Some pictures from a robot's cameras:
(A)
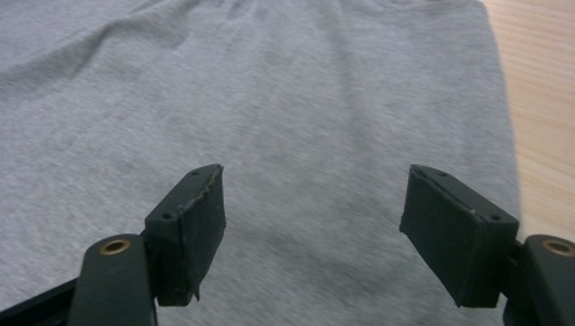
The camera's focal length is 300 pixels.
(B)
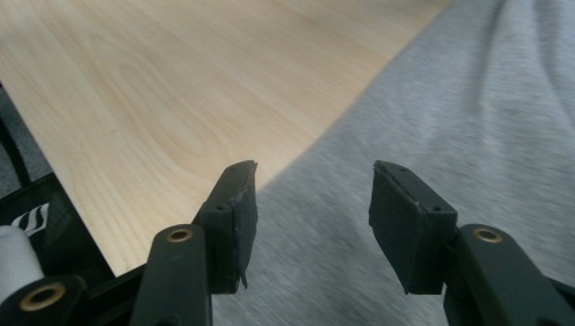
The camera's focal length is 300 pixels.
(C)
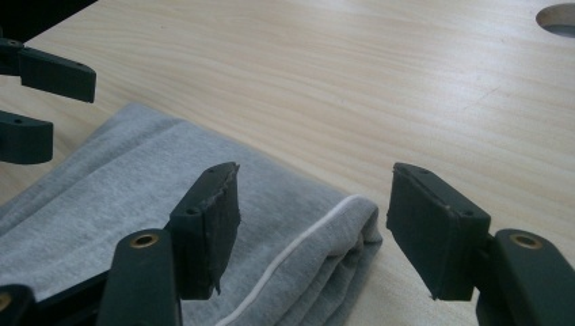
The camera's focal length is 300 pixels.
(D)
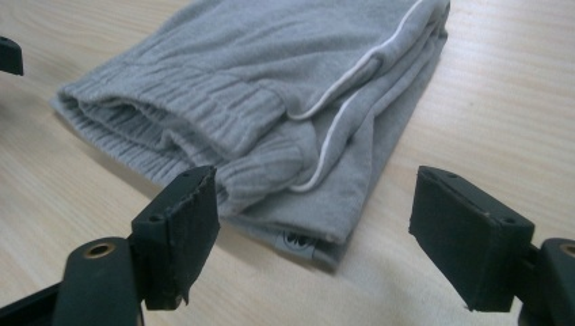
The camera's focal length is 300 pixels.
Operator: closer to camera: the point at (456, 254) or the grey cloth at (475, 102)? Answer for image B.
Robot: the point at (456, 254)
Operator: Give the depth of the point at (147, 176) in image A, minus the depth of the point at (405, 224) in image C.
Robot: 6.5 cm
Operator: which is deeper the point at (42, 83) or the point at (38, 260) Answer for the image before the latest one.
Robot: the point at (42, 83)
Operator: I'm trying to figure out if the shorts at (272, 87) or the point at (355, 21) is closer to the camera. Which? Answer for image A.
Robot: the shorts at (272, 87)
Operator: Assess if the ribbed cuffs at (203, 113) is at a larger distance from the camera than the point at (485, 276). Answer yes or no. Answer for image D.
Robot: yes
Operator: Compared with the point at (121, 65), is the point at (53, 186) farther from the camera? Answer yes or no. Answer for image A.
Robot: no
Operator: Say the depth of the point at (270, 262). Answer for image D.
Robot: approximately 13.8 cm
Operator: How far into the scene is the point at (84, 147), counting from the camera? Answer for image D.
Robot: approximately 20.1 cm
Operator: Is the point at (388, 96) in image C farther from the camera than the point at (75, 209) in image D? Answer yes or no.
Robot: yes
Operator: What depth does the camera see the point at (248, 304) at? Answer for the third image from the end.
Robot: approximately 11.4 cm
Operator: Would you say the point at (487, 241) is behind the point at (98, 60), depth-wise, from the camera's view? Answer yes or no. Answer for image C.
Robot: no
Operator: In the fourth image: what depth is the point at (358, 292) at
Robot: approximately 12.5 cm
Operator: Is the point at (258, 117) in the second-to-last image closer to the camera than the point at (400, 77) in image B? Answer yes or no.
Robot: no
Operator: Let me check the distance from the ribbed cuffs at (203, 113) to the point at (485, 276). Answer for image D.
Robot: approximately 12.1 cm
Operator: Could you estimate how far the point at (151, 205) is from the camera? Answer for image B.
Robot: approximately 14.0 cm
